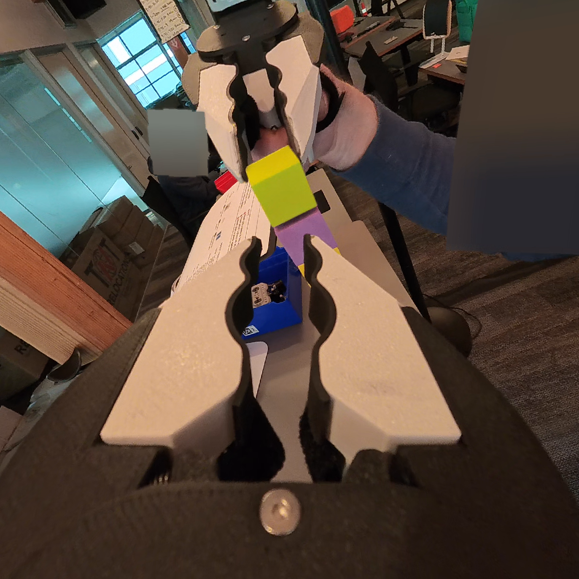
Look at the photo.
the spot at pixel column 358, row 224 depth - 99 centimeters
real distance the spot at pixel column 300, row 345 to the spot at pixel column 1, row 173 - 331 centimeters
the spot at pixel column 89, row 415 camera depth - 7 centimeters
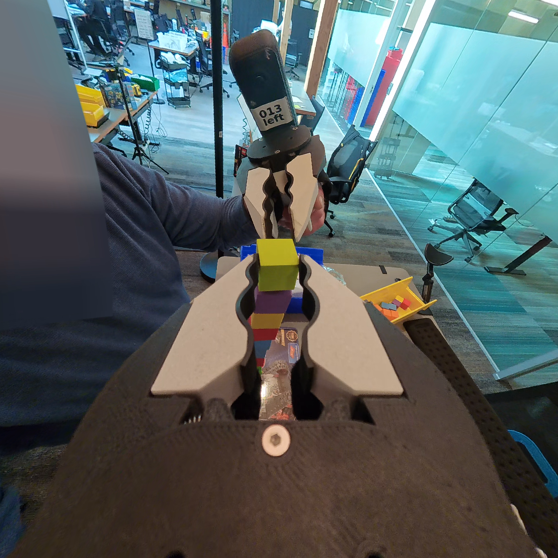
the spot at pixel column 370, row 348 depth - 7 centimeters
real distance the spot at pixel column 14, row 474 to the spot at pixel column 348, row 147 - 340 centimeters
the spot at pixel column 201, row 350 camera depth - 7 centimeters
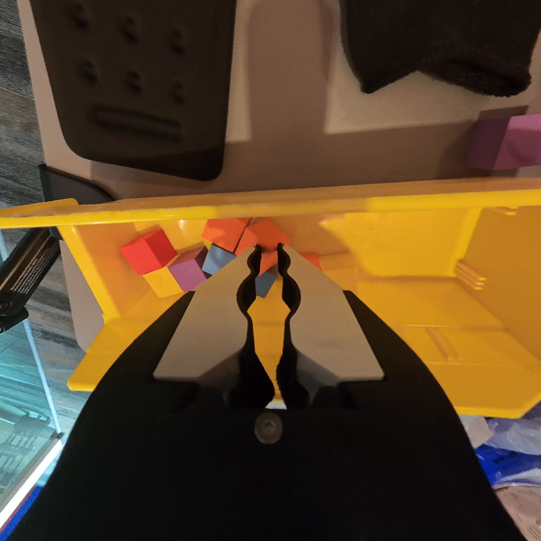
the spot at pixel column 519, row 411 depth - 10 centimeters
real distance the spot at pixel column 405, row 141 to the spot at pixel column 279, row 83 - 9 centimeters
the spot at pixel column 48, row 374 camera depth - 228 centimeters
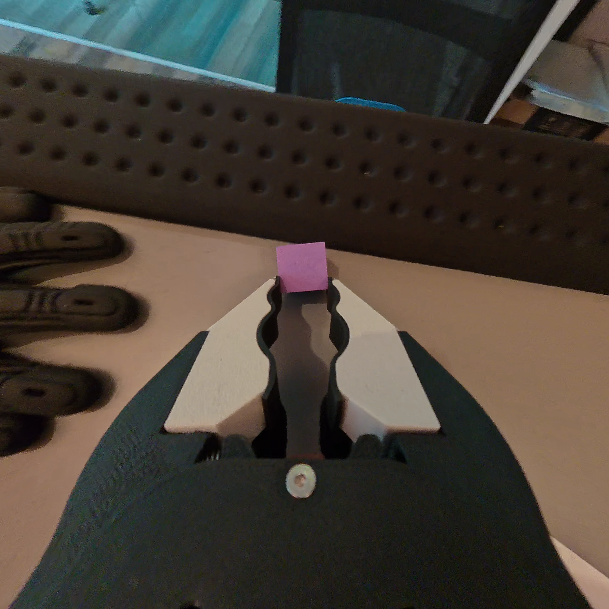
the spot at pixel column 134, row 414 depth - 6 centimeters
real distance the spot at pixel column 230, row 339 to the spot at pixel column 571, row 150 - 24 centimeters
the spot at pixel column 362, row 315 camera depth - 10 centimeters
